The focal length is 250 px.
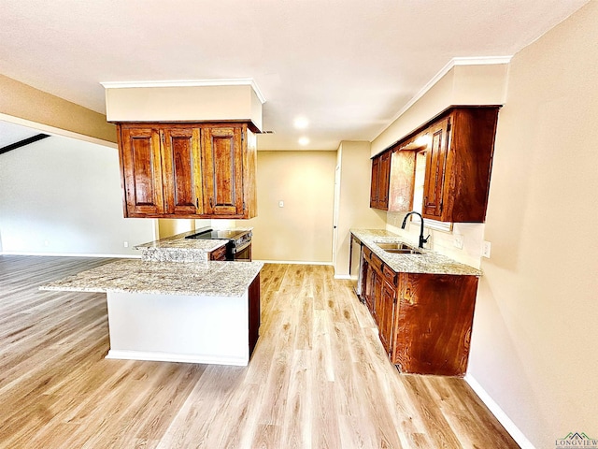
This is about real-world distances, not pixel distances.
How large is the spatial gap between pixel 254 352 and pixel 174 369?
699 millimetres

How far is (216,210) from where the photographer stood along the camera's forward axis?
7.95ft

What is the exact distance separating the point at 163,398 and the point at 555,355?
8.19ft

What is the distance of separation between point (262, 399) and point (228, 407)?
240 millimetres

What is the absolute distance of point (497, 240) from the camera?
1.80 metres

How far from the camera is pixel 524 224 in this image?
5.17 ft

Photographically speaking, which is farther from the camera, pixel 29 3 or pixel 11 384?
pixel 11 384

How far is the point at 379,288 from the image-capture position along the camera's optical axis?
2.66m

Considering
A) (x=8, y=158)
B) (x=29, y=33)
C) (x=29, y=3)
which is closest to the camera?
(x=29, y=3)

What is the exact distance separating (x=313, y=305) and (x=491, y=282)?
2.16 meters

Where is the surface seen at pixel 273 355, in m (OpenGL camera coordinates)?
(-0.24, -1.25, -2.38)

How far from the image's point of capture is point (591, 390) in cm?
117

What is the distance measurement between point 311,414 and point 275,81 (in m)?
2.58

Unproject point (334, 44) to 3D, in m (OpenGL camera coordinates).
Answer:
(0.22, 1.14, -1.60)

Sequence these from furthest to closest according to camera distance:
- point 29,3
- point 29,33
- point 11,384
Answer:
1. point 11,384
2. point 29,33
3. point 29,3

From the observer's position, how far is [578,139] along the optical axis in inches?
50.4

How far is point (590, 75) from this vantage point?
123 centimetres

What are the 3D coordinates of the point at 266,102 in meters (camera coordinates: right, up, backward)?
(-0.34, 1.28, -2.62)

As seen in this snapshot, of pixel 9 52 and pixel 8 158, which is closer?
pixel 9 52

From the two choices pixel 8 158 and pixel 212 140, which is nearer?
pixel 212 140

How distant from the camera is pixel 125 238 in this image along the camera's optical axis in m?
5.86

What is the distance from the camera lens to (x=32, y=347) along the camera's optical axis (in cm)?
244

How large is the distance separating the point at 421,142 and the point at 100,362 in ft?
12.3
